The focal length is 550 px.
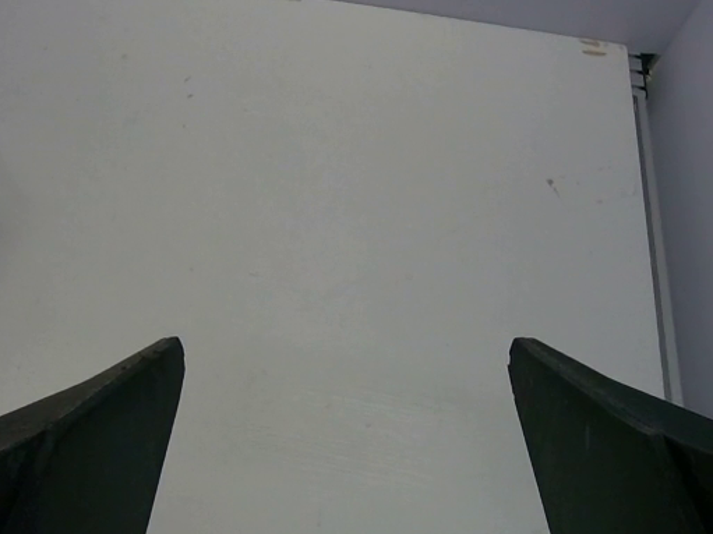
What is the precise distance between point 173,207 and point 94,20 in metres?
0.319

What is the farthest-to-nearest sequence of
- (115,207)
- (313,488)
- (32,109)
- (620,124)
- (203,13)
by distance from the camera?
(203,13) → (620,124) → (32,109) → (115,207) → (313,488)

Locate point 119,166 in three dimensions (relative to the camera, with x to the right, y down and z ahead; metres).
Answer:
(-0.256, -0.108, 0.586)

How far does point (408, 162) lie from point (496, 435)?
303 millimetres

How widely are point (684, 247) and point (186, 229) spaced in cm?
52.3

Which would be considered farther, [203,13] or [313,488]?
[203,13]

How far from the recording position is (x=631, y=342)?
0.526 m

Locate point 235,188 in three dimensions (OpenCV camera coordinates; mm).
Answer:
(-129, -83, 582)

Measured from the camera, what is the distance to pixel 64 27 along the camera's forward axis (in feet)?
2.243

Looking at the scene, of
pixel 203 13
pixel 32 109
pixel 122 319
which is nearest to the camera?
pixel 122 319

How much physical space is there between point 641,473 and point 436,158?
558mm

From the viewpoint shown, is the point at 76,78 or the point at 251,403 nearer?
the point at 251,403

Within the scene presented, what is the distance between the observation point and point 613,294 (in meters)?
0.550

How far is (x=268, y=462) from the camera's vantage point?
1.489ft

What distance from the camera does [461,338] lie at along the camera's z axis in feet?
1.695

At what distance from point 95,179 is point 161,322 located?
0.618 feet

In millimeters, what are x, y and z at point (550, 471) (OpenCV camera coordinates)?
(43, 45, 121)

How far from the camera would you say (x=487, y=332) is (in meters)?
0.521

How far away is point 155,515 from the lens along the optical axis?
43.0 cm

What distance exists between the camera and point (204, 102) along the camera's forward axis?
63.7 cm

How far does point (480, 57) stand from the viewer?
701 millimetres

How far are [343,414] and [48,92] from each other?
1.658 ft

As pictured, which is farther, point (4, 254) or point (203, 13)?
point (203, 13)
